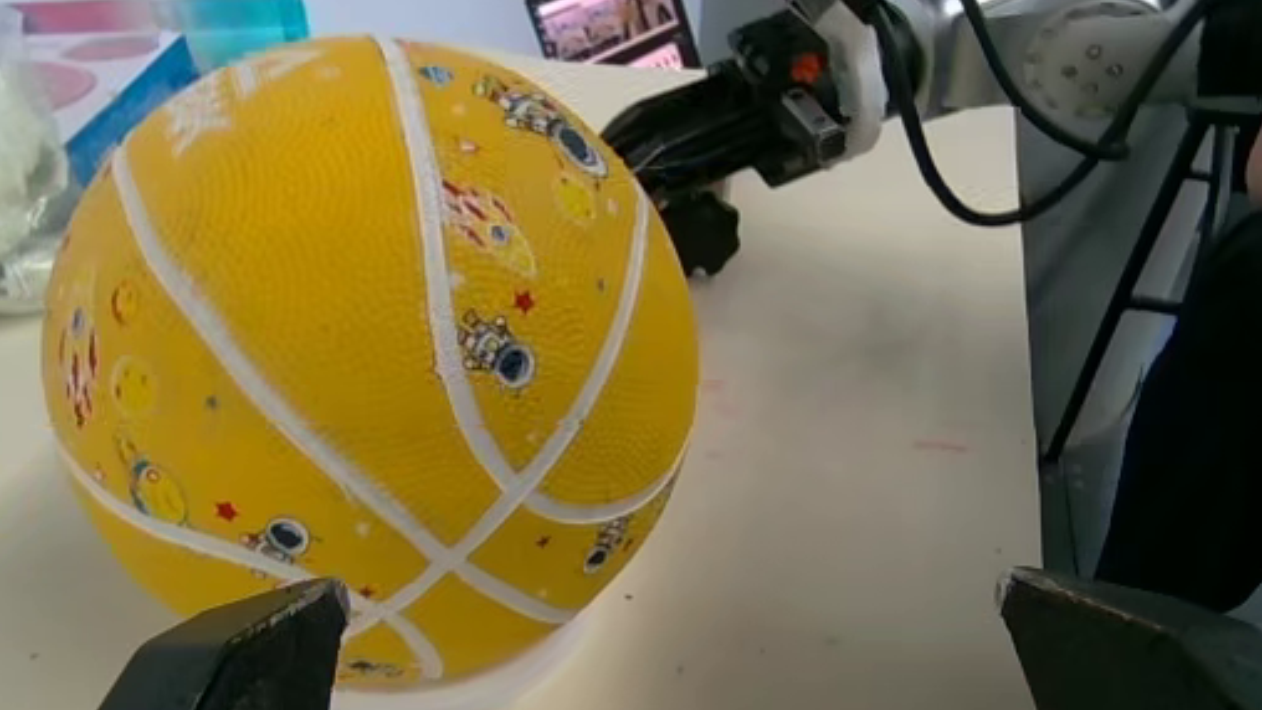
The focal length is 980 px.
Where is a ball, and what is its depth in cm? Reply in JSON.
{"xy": [371, 323], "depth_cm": 17.9}
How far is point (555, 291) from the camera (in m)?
0.195
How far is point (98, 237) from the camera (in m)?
0.196
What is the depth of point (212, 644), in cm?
7.3
